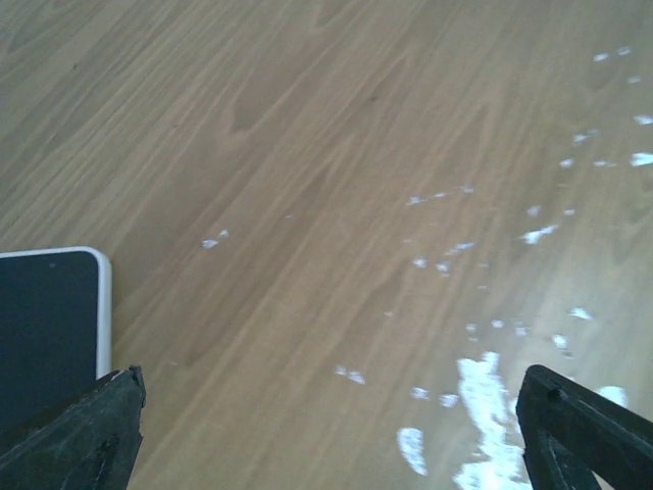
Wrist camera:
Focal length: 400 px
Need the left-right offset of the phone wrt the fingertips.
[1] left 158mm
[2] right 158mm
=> 1
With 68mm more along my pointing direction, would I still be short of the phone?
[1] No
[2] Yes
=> 2
